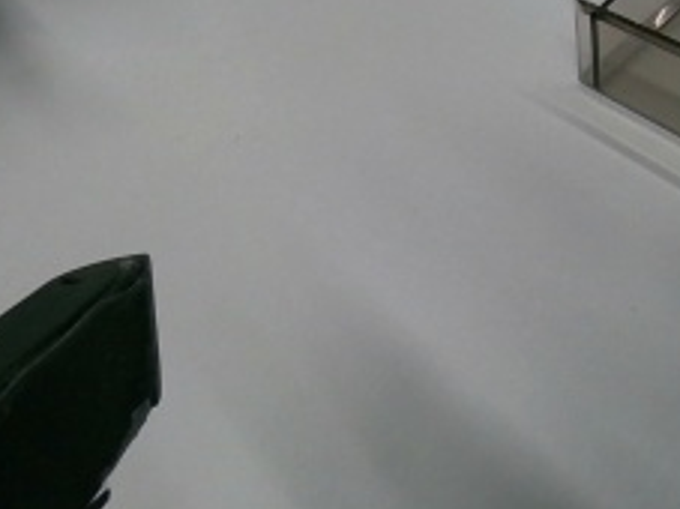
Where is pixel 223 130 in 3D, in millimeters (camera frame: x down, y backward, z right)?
(-42, -221, -38)

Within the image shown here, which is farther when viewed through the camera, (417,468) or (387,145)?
(387,145)

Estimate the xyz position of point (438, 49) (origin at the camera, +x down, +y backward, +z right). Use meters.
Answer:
(-0.067, -0.208, 0.032)

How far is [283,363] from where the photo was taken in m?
0.169

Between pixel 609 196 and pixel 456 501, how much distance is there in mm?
84

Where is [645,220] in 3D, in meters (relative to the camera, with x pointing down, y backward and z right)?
(-0.009, -0.155, 0.076)

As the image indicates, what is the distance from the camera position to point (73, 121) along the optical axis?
9.82 inches

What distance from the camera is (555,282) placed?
0.155 m

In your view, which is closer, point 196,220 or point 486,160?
point 486,160

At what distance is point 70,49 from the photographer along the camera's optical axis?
276 mm

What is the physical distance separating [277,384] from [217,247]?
0.164 ft

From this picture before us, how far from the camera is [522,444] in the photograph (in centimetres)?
13.9

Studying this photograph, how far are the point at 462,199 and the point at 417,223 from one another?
0.014m

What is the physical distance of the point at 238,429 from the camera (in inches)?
6.43

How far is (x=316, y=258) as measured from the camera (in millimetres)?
182

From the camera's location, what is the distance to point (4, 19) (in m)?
0.306

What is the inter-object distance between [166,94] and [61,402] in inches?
7.47

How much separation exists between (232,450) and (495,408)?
0.064 m

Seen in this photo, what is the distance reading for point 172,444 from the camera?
6.59 inches

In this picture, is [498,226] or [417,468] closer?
[417,468]

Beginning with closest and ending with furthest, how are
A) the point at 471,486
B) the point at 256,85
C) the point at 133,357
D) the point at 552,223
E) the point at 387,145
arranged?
the point at 133,357
the point at 471,486
the point at 552,223
the point at 387,145
the point at 256,85

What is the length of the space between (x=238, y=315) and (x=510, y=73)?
0.108 meters

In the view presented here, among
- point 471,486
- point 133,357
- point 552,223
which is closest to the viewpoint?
point 133,357
